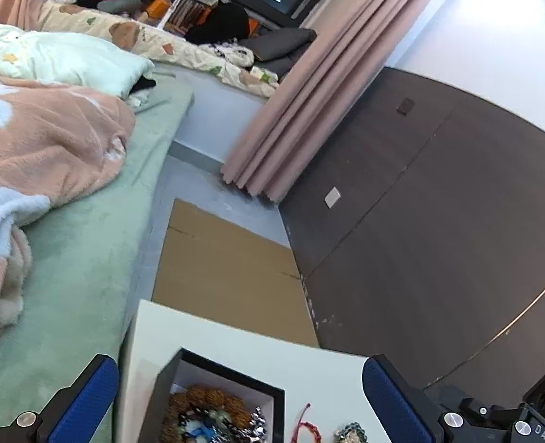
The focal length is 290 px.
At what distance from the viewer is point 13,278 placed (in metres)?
0.178

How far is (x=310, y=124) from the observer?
1621mm

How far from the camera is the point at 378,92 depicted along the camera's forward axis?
4.919 ft

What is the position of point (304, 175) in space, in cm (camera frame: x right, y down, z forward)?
(20.5, -28.9, 181.7)

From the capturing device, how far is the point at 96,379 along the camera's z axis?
0.240ft

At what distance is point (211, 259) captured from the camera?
3.728 ft

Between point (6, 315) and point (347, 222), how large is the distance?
1285mm

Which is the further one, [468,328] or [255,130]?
[255,130]

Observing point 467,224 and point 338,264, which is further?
point 338,264

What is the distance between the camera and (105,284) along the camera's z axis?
27.1 cm

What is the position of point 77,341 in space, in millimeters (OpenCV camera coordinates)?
(-173, 101, 200)

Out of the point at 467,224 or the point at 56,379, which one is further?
the point at 467,224

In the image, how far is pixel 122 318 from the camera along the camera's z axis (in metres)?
0.256

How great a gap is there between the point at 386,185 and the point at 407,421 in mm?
1233

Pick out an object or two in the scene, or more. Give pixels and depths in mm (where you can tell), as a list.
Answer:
- white table (336, 368): 382 mm
- red cord bracelet (305, 437)
- green sheet (80, 283): 248 mm
- dark wall panel (449, 207): 879 mm
- brown bead bracelet (189, 406)
- black jewelry box (274, 439): 189 mm

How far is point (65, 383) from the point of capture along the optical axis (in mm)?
165

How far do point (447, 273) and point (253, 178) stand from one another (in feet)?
3.916

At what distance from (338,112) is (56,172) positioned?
4.994ft
